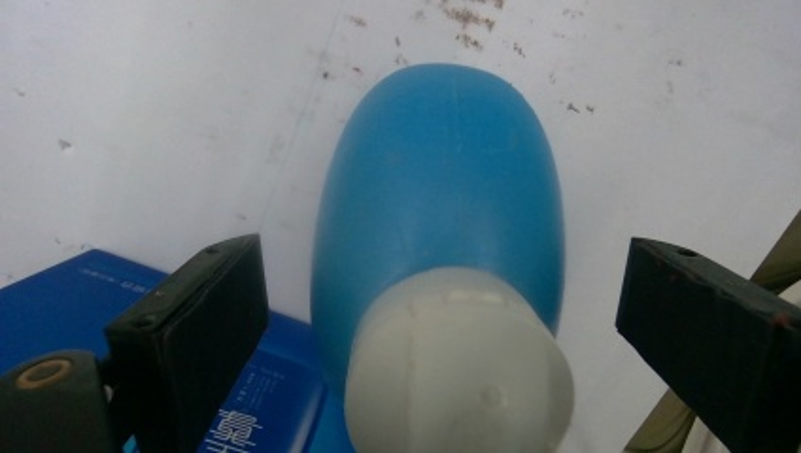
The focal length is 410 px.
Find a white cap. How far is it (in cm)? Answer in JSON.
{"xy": [460, 382], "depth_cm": 4.9}
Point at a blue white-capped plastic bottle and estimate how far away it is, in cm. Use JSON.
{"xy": [437, 272], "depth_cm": 6.3}
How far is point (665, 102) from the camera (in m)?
0.233
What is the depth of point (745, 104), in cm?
23.5
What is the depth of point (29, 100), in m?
0.222
